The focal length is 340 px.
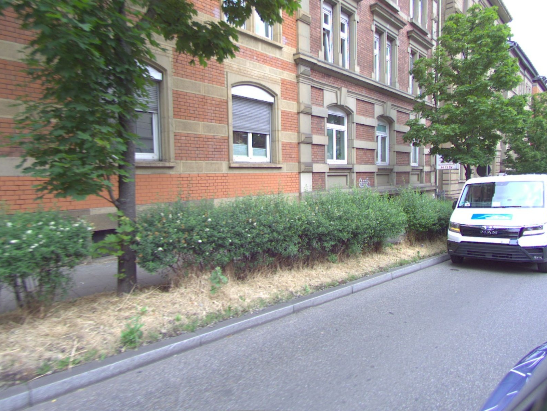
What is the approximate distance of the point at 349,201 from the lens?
24.3ft

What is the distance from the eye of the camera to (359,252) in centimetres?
778

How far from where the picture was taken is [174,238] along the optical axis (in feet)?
13.3

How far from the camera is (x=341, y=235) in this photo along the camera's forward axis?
21.9 ft

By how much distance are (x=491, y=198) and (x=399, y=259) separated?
407 centimetres

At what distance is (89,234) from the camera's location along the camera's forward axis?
339cm

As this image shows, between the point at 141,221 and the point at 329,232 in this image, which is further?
the point at 329,232

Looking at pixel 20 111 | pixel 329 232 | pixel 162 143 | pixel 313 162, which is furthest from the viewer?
pixel 313 162

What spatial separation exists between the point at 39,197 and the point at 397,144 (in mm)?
16061

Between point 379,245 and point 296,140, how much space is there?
4.14 m

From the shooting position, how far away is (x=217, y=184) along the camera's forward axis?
8.61 meters

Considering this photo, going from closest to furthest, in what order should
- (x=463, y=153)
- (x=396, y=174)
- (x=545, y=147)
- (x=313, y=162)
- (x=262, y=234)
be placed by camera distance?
(x=262, y=234) → (x=313, y=162) → (x=463, y=153) → (x=396, y=174) → (x=545, y=147)

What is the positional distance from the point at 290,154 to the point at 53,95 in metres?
7.82

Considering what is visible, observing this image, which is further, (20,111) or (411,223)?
(411,223)

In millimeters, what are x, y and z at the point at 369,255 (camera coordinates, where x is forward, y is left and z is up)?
(7972, -2173, -1097)

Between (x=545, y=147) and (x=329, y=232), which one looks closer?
(x=329, y=232)

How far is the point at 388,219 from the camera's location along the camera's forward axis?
793 centimetres

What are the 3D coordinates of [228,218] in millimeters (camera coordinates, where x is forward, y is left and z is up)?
(4723, 636, -175)

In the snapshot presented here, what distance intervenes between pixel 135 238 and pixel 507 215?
8098mm

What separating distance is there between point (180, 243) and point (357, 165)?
10646mm

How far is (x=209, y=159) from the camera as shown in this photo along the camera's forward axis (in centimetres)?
836

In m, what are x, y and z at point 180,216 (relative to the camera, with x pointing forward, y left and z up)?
(4.41, 1.23, -0.14)

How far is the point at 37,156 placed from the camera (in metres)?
3.35
